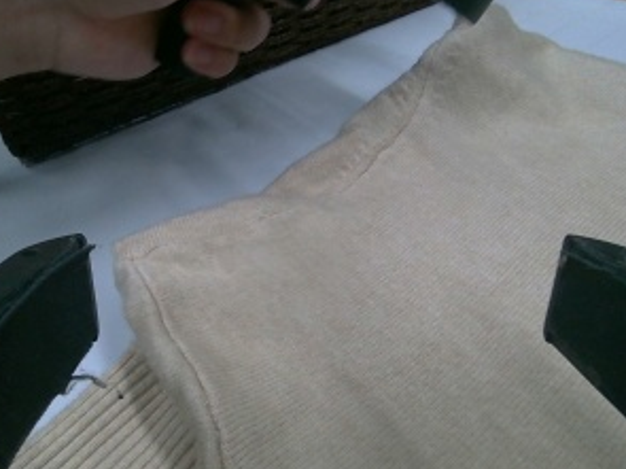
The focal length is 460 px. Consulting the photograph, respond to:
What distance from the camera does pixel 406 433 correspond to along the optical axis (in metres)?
0.14

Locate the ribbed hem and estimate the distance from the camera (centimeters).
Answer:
(109, 448), 14.4 centimeters

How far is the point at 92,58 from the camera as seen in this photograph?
190 millimetres

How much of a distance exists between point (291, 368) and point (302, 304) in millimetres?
24

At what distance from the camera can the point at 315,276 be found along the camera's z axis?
0.17m

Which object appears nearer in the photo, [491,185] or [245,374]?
[245,374]

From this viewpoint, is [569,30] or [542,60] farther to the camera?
[569,30]

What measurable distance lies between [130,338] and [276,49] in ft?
0.78

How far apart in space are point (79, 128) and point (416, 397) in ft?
0.80

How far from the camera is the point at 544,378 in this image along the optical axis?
145mm

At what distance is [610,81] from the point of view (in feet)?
0.74

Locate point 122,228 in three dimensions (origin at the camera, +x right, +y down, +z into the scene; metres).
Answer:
(-0.094, -0.003, 0.221)

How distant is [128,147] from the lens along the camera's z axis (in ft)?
0.89

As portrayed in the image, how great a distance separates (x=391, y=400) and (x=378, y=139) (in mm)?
111

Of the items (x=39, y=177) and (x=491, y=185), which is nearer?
(x=491, y=185)

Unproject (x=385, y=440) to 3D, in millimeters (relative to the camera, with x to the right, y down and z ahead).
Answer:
(21, 61, 138)

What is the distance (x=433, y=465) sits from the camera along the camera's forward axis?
134mm

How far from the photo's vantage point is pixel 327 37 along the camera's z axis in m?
0.35
